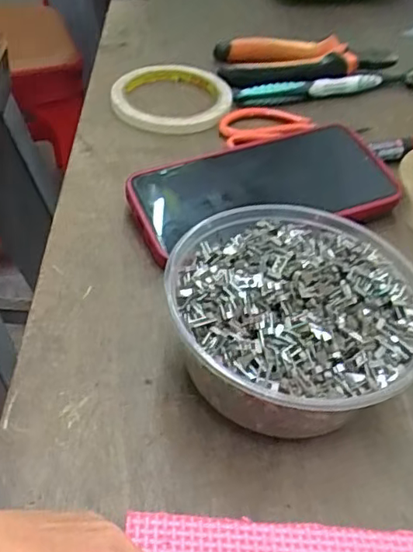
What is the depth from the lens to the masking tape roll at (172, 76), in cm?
48.4
